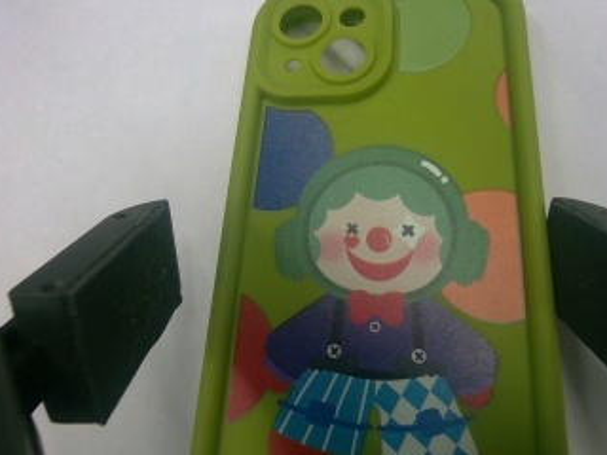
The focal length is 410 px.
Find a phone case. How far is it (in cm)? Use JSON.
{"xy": [382, 345], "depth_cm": 8.9}
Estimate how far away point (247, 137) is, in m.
0.109
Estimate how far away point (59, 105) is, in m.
0.138
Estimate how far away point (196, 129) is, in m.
0.126
